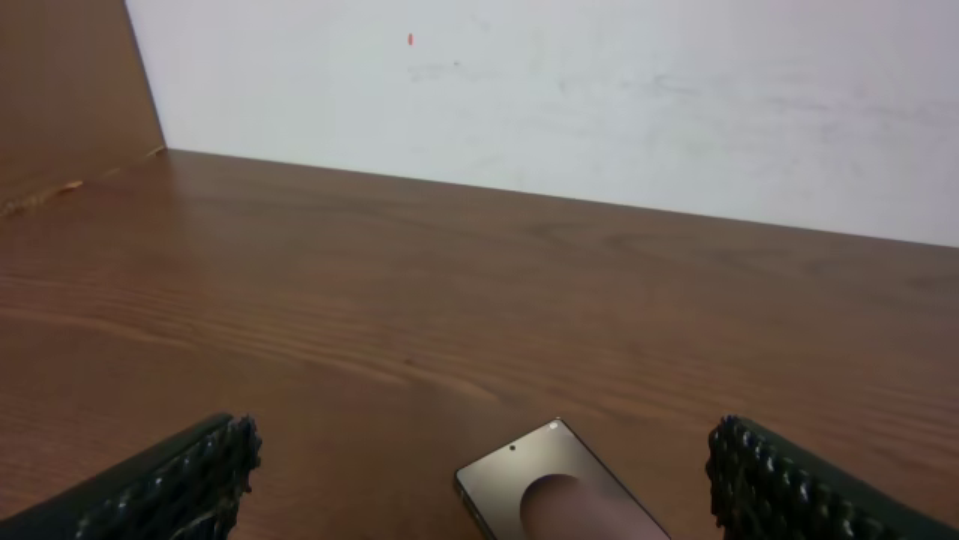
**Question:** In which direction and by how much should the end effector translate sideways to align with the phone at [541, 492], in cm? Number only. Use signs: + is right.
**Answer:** 3.1

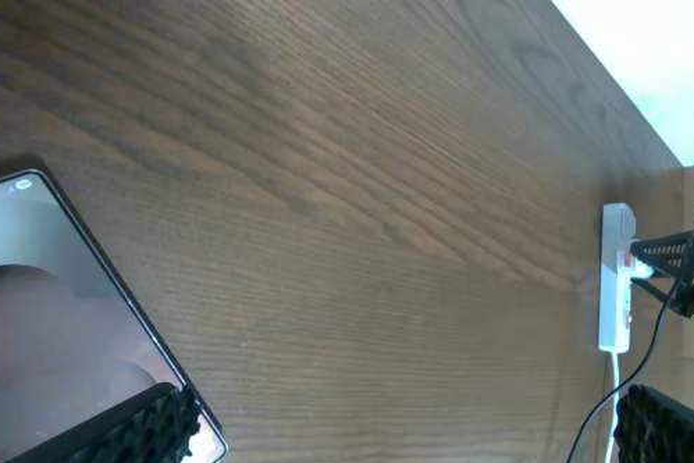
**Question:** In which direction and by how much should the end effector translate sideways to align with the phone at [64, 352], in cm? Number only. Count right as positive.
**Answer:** -14.3

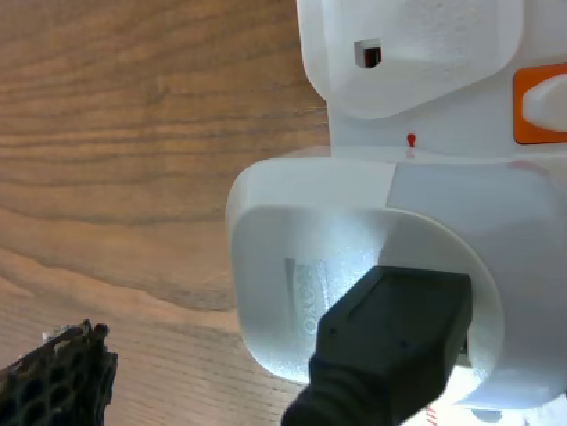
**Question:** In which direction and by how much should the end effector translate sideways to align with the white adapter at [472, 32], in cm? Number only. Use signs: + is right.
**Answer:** 3.1

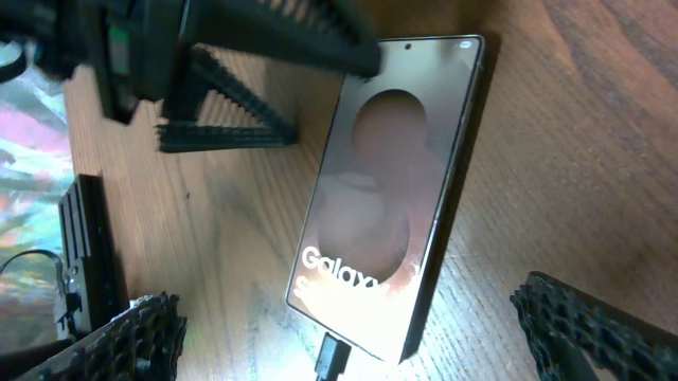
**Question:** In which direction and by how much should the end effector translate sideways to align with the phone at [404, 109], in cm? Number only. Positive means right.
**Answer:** 3.4

